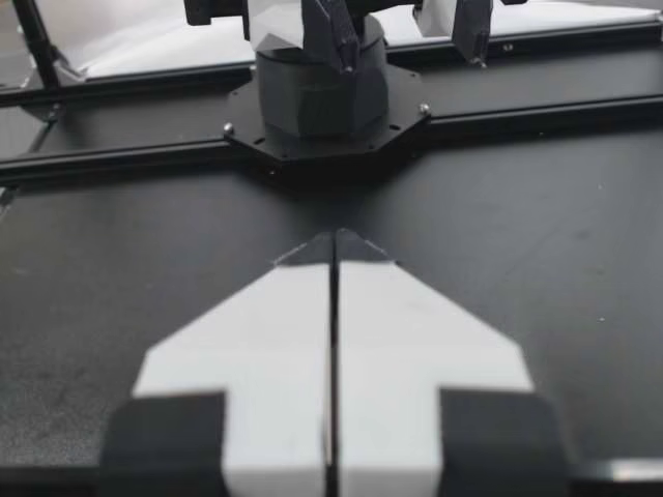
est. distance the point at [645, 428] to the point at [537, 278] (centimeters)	13.8
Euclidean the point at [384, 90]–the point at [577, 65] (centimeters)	26.2
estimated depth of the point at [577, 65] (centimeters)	75.3
